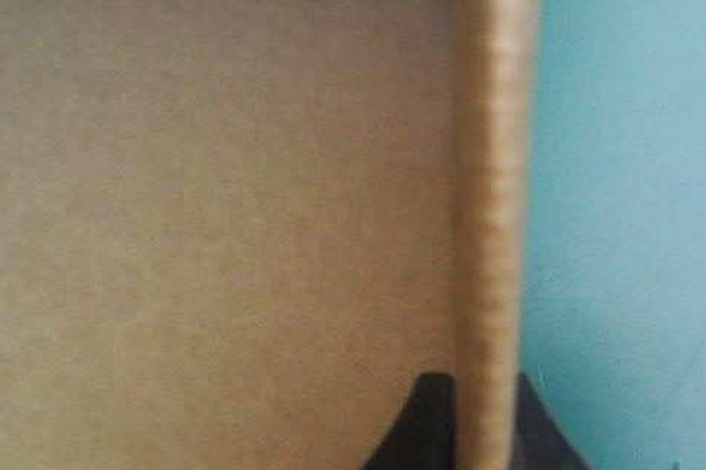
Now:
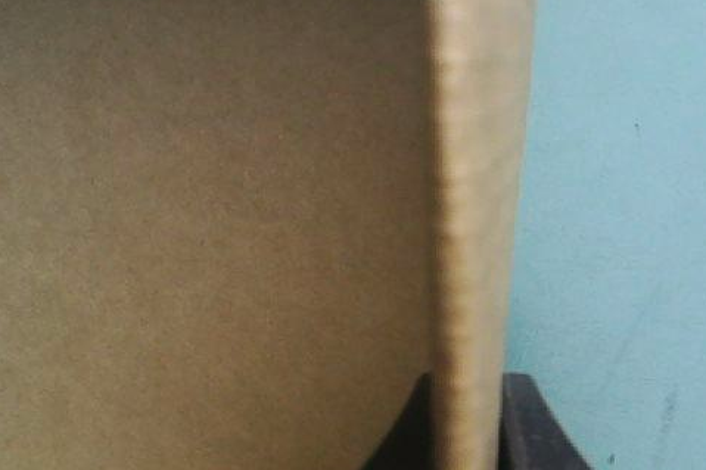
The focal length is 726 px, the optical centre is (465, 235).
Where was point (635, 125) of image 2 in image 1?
out of view
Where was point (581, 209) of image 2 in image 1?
[654, 220]
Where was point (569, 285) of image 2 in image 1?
[640, 293]
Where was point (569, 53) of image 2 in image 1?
[648, 68]
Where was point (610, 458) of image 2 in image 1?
[675, 468]
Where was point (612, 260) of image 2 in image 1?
[684, 270]
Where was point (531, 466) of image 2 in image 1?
on the gripper
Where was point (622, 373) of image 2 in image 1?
[691, 383]
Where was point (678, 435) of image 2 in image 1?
out of view
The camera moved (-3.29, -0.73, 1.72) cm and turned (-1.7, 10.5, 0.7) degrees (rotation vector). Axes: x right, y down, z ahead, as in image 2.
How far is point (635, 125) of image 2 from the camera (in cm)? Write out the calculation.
Match in image 1: out of view, so can't triangulate
Depth ~ 39.3 cm
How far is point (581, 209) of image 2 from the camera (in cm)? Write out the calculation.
Match in image 1: (654, 220)
Lens distortion: small
With the camera's turn undone = (654, 220) rotated by (1.7, -10.5, -0.7) degrees = (517, 198)
Shift in x = 517 - 581 = -64 px
Pixels from centre = 517 - 465 = 52 px
Depth = (focal length * move right - pixels from centre * move ahead) / shift = (726 * (-3.29) - 52 * 1.72) / (-64) = (-2388.54 - 89.44) / (-64) = -2477.98 / (-64) = 38.7 cm
